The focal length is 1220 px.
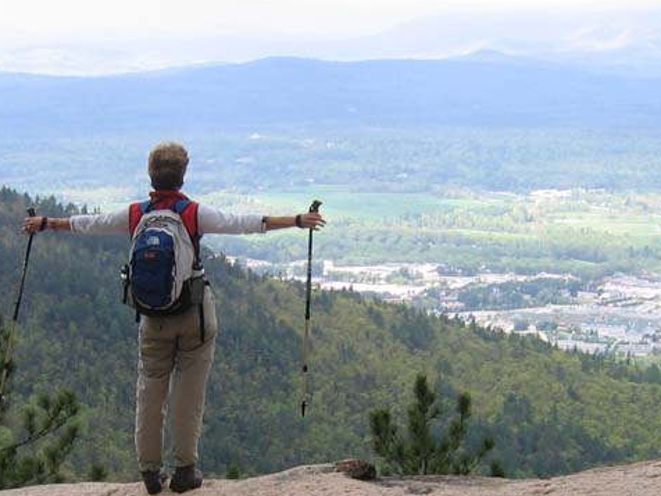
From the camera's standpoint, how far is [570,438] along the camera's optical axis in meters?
56.4

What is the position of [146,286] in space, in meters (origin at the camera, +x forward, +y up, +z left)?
(7.81, -0.25, 1.17)

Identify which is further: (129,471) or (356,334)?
(356,334)

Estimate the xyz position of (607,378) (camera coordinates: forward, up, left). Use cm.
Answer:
(6883, -739, -1568)

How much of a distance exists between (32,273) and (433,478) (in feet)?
197

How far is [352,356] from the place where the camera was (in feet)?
214

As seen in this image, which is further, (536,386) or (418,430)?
(536,386)

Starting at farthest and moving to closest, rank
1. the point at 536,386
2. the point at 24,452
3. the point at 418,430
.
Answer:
1. the point at 536,386
2. the point at 24,452
3. the point at 418,430

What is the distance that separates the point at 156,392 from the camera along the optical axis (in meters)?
8.45

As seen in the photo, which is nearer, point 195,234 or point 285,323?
point 195,234

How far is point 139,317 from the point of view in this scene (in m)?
8.14

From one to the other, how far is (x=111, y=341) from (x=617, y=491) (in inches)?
2132

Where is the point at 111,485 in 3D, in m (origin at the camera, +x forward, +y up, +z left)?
(9.73, -1.89, 1.74)

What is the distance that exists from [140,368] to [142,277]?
3.26 feet

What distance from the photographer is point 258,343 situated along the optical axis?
63343mm

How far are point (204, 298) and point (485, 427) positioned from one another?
159 ft

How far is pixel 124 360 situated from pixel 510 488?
2024 inches

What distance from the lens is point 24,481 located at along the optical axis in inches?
643

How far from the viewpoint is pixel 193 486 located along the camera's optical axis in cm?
884

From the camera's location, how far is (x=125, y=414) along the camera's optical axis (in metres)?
50.2

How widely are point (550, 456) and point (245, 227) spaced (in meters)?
47.1

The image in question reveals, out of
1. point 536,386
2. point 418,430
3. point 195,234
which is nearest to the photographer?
point 195,234

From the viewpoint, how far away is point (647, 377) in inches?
2733
